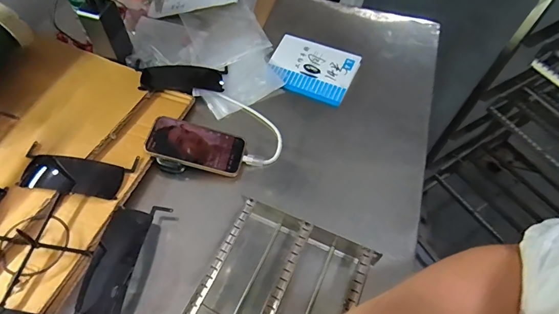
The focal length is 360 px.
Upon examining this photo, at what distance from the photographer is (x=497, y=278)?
0.304 meters

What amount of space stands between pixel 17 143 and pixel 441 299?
653 mm

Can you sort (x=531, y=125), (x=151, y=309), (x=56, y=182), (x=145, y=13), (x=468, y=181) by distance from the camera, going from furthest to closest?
(x=468, y=181) → (x=531, y=125) → (x=145, y=13) → (x=56, y=182) → (x=151, y=309)

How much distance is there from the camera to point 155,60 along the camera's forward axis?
0.722 meters

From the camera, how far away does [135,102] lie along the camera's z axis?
64.7 cm

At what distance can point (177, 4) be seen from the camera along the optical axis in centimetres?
78.9

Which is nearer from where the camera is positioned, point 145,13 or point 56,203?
point 56,203

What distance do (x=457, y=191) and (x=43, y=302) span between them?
3.550 feet

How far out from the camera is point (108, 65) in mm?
692

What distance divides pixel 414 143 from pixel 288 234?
0.290m

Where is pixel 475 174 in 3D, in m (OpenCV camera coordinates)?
(0.610, 0.055, 1.116)

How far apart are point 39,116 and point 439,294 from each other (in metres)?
0.667

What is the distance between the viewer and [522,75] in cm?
81.7

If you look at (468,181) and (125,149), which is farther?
(468,181)

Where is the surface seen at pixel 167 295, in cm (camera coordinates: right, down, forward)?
(-15.9, 19.6, 50.8)

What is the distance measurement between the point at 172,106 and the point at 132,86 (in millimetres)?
88

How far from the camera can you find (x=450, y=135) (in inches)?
38.55

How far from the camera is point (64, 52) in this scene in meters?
0.773

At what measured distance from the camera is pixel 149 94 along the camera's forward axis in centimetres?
66.9

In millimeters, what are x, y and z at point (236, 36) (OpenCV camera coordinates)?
(-89, -252, 750)

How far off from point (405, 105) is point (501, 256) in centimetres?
45.9

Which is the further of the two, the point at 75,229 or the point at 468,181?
the point at 468,181

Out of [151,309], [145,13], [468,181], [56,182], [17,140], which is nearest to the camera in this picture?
[151,309]
